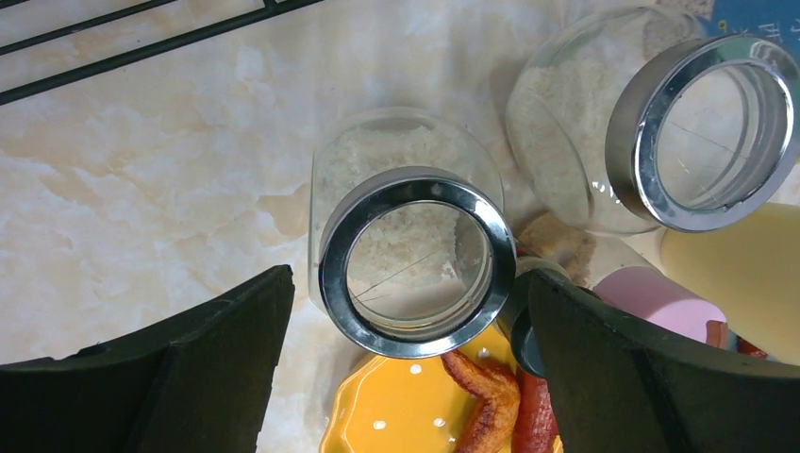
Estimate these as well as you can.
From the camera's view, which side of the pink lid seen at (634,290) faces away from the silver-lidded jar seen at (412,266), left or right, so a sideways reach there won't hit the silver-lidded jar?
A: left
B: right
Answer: B
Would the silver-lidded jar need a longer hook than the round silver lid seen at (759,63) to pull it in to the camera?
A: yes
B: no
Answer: A
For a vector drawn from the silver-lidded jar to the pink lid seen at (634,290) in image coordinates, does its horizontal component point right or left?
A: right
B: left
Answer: A
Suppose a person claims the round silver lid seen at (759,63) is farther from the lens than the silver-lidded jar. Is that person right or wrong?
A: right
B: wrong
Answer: B
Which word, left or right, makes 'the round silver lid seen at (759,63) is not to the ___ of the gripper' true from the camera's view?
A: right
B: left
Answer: B
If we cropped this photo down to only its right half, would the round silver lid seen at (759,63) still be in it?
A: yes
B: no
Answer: A
